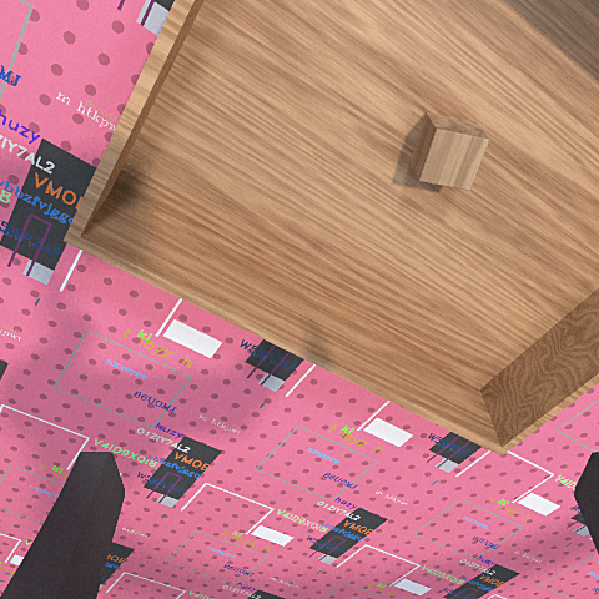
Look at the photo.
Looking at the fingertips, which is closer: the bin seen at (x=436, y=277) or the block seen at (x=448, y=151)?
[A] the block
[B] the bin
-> A
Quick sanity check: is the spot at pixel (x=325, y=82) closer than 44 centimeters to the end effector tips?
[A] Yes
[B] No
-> A
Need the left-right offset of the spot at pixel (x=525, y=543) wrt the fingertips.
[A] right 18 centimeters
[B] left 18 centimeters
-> A
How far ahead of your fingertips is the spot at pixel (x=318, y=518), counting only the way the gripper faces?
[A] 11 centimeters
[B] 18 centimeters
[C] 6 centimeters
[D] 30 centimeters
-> B
